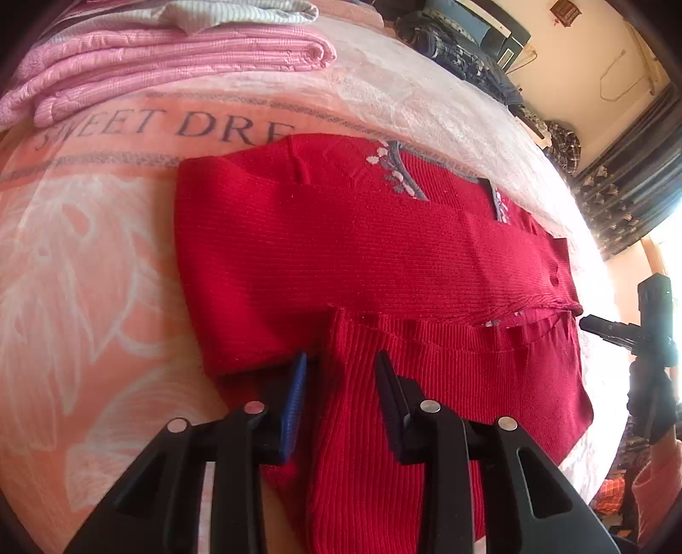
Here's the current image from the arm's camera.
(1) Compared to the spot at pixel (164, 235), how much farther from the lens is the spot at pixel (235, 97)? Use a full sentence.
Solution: From the camera, the spot at pixel (235, 97) is more distant than the spot at pixel (164, 235) by 6.6 centimeters.
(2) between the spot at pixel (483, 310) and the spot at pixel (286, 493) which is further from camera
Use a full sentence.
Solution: Of the spot at pixel (483, 310) and the spot at pixel (286, 493), the more remote from the camera is the spot at pixel (483, 310).
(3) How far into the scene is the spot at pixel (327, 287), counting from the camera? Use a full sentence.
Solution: The z-distance from the camera to the spot at pixel (327, 287) is 15.1 centimeters.
